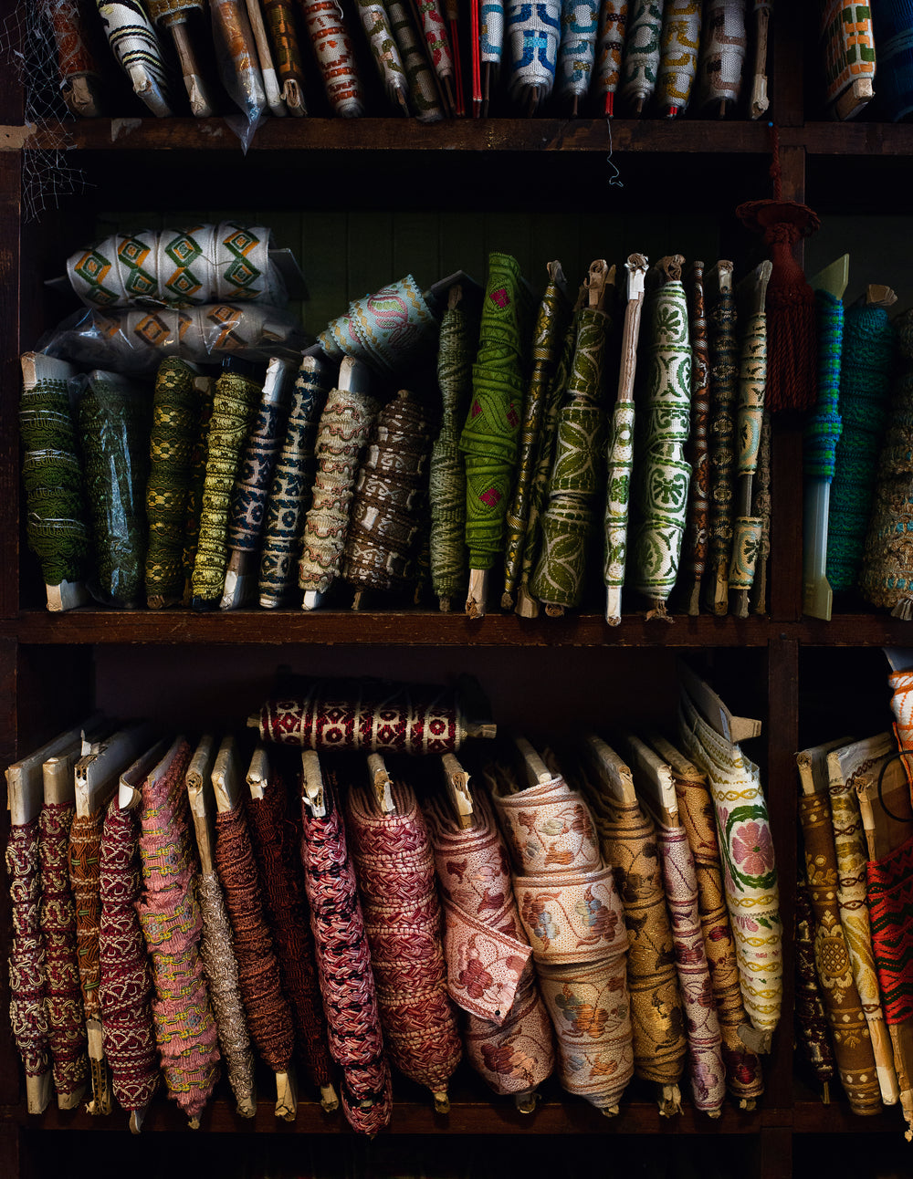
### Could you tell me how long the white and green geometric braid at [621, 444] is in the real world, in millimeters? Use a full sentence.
The overall length of the white and green geometric braid at [621, 444] works out to 333 millimeters.

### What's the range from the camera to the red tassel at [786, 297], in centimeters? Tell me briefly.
The depth of the red tassel at [786, 297] is 83.6 centimeters.

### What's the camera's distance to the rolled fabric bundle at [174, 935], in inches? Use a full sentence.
The distance between the lens and the rolled fabric bundle at [174, 935] is 34.2 inches.

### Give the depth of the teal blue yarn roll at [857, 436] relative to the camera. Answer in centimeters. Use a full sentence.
Looking through the camera, the teal blue yarn roll at [857, 436] is about 89.4 centimeters away.

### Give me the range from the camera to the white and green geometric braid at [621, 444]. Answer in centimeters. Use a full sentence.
The camera sees the white and green geometric braid at [621, 444] at a depth of 82.4 centimeters.

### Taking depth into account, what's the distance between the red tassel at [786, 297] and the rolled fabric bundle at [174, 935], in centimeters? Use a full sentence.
The estimated distance from the rolled fabric bundle at [174, 935] to the red tassel at [786, 297] is 81.5 centimeters.

